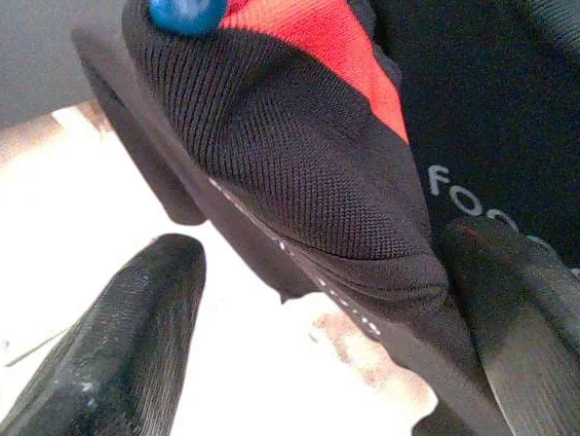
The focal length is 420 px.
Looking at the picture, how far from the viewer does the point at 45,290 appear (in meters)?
0.87

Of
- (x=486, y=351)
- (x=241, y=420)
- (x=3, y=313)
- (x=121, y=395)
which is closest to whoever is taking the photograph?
(x=121, y=395)

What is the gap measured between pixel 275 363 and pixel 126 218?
0.44m

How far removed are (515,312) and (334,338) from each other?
26.93 inches

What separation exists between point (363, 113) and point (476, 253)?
1.42 inches

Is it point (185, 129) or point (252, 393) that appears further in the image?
point (252, 393)

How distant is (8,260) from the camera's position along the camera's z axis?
3.022 feet

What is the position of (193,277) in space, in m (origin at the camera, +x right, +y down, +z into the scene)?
(-0.020, 0.012, 0.086)

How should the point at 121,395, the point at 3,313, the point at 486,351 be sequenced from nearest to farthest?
1. the point at 121,395
2. the point at 486,351
3. the point at 3,313

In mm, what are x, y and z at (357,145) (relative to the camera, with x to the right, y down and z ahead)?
(12, -13, 75)

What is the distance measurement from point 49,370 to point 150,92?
0.04 metres

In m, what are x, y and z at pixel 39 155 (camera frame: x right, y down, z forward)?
(-0.601, -0.149, 1.012)

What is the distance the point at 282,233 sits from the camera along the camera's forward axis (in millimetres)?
73

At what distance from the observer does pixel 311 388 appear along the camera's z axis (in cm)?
70.0

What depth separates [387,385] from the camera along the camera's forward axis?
679mm

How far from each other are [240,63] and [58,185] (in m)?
1.04

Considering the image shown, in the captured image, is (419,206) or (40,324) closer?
(419,206)

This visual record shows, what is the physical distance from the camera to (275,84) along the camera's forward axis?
0.07 metres

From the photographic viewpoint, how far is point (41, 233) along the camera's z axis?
93.0 centimetres

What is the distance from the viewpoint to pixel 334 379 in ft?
2.29

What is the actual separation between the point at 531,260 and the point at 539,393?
0.072 feet

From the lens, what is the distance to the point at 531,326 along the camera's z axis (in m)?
0.07
